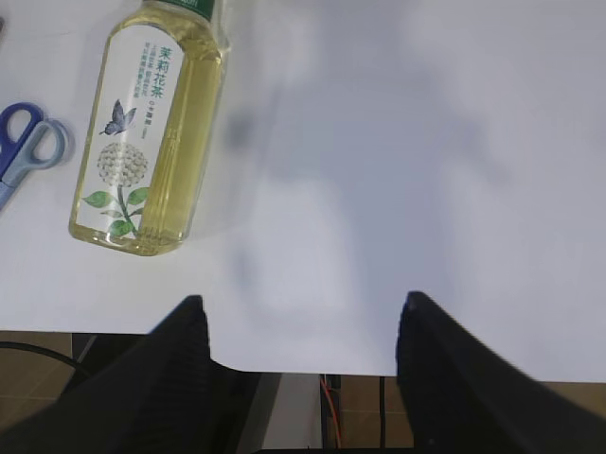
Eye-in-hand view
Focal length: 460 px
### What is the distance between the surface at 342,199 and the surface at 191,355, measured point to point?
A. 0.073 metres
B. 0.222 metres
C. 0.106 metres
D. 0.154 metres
B.

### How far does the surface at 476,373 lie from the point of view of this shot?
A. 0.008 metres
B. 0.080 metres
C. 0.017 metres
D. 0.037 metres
B.

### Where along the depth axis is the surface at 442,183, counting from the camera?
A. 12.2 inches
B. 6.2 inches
A.

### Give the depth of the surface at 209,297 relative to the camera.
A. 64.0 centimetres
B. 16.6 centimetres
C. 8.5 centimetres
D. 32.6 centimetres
D.

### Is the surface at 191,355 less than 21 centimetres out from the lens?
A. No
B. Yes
B.

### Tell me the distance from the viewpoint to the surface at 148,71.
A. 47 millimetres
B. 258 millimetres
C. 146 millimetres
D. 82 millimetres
B.

